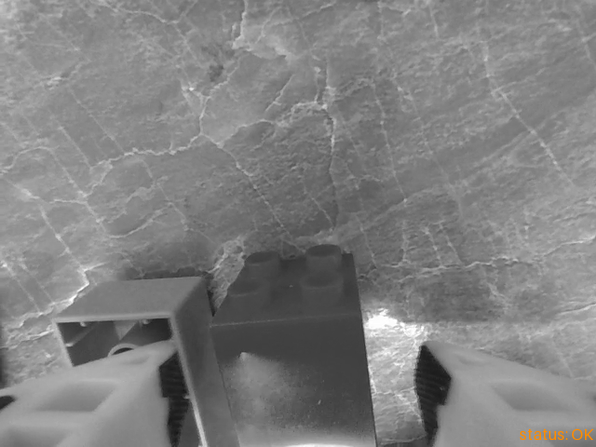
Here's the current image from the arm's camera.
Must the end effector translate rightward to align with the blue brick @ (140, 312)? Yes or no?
no
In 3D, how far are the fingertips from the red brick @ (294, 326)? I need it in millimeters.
27 mm.
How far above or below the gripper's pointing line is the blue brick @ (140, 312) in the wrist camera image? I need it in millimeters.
You need 15 mm up.
